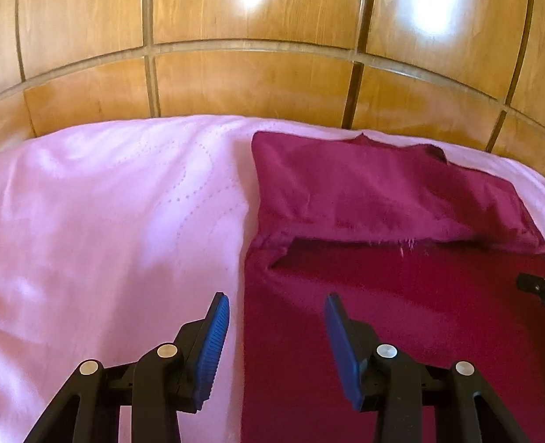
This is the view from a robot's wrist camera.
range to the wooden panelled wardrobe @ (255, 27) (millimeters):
397
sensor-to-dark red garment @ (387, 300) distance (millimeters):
184
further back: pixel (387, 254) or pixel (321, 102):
pixel (321, 102)
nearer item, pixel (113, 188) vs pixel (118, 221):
pixel (118, 221)
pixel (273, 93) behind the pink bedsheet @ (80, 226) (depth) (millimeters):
238
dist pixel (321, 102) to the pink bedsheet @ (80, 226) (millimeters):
464
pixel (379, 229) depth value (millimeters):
224
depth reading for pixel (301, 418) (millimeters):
127
